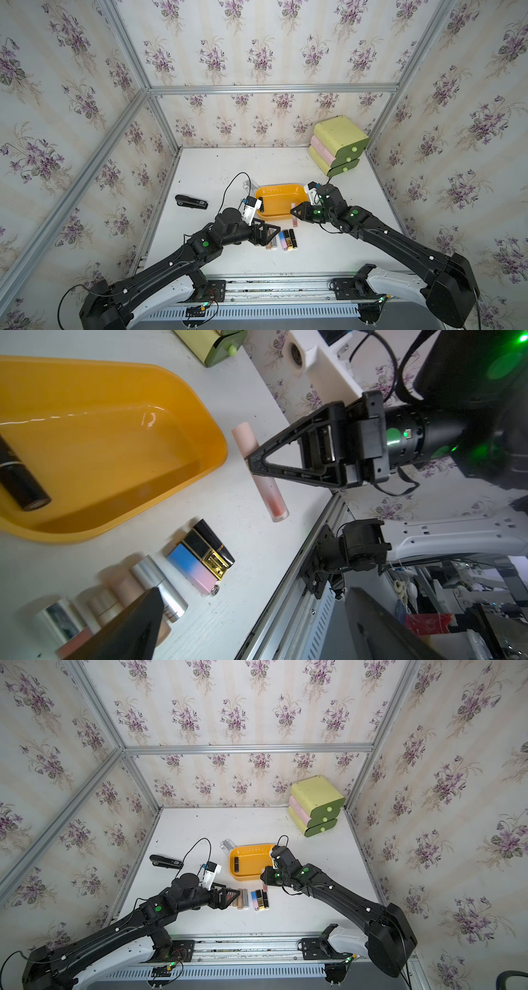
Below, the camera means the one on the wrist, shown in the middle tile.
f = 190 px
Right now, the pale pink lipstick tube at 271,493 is 9.3 cm from the gripper tips.
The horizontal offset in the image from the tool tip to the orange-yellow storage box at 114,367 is 17.0 cm to the left.
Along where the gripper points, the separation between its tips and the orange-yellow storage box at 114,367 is 19.2 cm.
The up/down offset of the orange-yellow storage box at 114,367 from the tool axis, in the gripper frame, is 11.3 cm up.
